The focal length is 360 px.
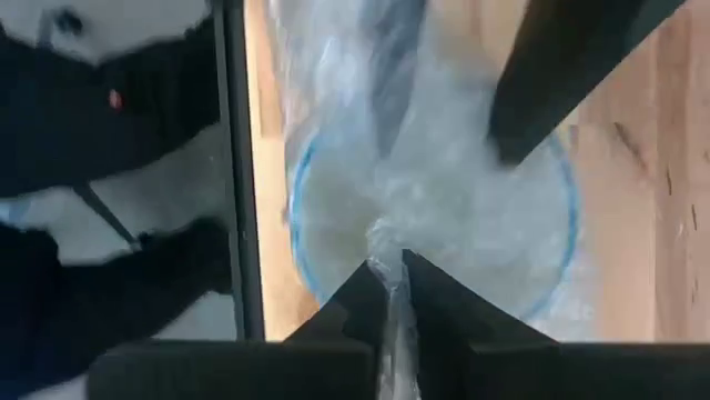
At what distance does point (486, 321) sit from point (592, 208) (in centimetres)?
18.1

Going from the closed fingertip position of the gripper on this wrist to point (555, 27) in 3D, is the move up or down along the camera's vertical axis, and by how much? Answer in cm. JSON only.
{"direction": "up", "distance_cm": 6.8}

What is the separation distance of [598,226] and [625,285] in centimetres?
3.7

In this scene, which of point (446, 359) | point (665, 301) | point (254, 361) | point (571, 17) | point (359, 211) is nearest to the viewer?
point (254, 361)

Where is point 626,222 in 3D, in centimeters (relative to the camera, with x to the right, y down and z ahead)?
(15.4, 1.2, 20.2)

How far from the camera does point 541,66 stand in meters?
0.107

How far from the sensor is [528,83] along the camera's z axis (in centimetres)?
11.4

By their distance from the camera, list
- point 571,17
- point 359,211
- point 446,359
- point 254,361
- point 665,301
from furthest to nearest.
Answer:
1. point 665,301
2. point 359,211
3. point 571,17
4. point 446,359
5. point 254,361

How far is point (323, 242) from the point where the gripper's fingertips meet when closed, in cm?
5.1

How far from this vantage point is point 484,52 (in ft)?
0.676

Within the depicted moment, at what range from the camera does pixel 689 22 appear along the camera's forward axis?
0.191 m

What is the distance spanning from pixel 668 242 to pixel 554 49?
166mm

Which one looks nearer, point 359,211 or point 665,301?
point 359,211

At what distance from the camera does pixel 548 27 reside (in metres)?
0.103

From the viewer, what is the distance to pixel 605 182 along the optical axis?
0.202m

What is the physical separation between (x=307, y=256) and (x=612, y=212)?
17.4 centimetres

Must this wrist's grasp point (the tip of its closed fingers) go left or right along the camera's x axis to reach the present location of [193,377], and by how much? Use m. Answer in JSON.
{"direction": "left", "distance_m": 0.026}

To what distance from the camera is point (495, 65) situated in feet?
0.673

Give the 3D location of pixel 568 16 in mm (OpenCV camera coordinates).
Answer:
(58, -50, 97)

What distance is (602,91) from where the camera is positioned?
7.88 inches

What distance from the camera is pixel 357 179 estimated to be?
0.491 feet

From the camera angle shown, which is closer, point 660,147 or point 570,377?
point 570,377

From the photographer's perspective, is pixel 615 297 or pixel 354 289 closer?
pixel 354 289

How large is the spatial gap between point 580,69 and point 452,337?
0.085 meters

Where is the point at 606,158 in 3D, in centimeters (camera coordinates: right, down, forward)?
(14.2, -2.5, 20.2)

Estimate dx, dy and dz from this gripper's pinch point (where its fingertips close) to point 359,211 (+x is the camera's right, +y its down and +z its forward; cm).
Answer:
(-0.8, -1.4, 4.1)
